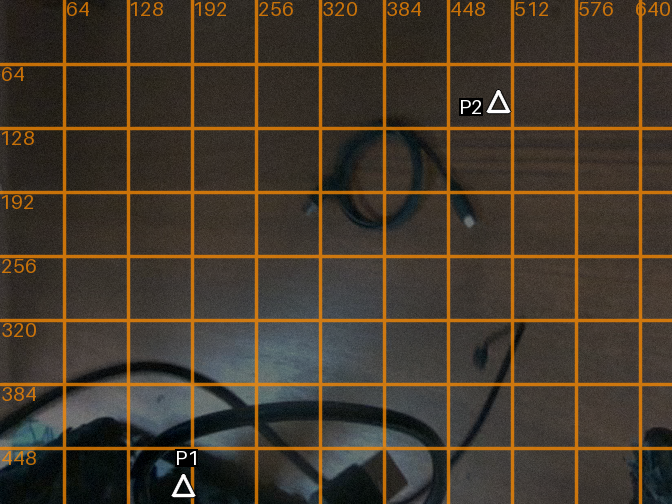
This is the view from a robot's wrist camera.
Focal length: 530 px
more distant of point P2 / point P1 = point P1
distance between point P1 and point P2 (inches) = 20
